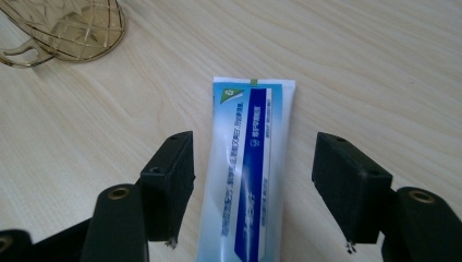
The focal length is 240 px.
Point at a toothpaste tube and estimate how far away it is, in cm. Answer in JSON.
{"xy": [241, 221], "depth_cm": 12.0}
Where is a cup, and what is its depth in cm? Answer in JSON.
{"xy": [74, 28], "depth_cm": 16.8}
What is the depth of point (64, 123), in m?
0.170
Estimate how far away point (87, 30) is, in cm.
17.3
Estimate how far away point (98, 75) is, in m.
0.187
